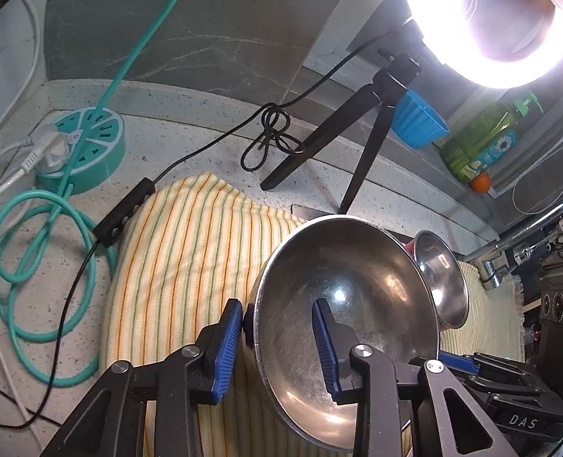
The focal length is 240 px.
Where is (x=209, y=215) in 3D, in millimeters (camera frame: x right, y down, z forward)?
(-61, -12, 198)

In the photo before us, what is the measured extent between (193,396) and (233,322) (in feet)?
0.134

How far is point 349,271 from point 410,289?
54 mm

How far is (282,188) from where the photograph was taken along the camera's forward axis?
0.963 ft

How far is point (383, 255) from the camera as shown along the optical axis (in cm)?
17.2

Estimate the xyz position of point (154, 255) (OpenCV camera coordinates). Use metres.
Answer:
(-0.090, 0.018, 0.155)

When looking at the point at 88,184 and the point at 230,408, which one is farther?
the point at 88,184

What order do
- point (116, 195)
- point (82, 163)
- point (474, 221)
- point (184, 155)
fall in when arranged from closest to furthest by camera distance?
point (82, 163) < point (116, 195) < point (184, 155) < point (474, 221)

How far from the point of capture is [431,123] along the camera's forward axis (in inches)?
11.55

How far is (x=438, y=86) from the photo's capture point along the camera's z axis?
0.355 meters

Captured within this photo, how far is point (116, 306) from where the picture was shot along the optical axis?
124 millimetres

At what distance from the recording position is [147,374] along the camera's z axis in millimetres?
64

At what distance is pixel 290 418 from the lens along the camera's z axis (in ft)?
0.261

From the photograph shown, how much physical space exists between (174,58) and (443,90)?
1.619 feet

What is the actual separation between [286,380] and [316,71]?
41.6 centimetres

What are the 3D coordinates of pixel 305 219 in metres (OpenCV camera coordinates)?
(0.028, -0.011, 0.282)

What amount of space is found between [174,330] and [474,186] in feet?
2.130

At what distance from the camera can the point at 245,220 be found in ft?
0.704

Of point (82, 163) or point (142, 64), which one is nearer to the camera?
point (82, 163)

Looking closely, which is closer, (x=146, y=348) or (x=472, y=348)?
(x=146, y=348)

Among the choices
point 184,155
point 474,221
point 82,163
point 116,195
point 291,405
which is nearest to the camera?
point 291,405

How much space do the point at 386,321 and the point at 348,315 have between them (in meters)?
0.034

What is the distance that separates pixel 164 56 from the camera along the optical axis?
208 mm
